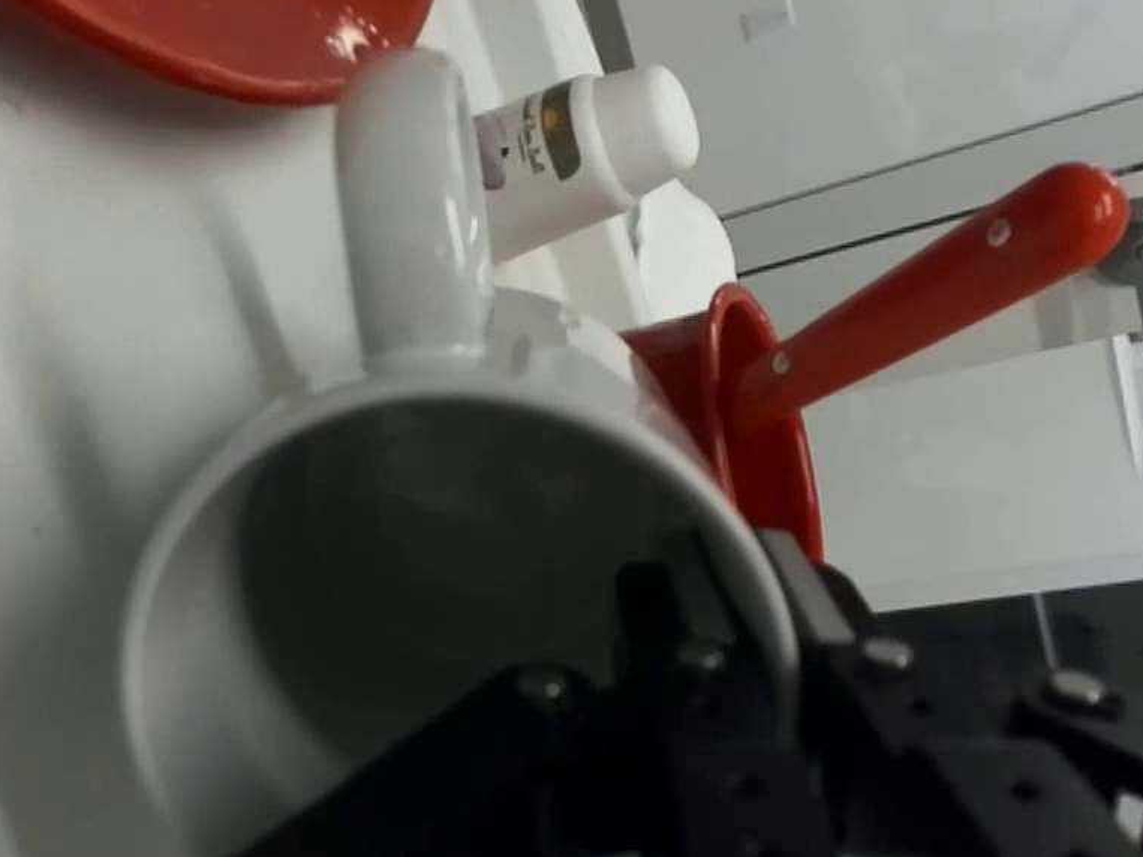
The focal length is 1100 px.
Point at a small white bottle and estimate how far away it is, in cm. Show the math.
Position in the image: (587, 144)
Endpoints: (553, 85), (606, 217)
Size in pixels = sqrt((606 - 553)**2 + (217 - 85)**2) = 142 px
True size ~ 3.6 cm
Depth = focal length * true size / size in pixels = 1100 * 3.6 / 142 = 27.9 cm
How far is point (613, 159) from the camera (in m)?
0.273
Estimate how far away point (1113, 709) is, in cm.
11.8
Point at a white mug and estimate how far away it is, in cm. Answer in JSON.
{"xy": [394, 541], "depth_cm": 19.7}
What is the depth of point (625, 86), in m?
0.275
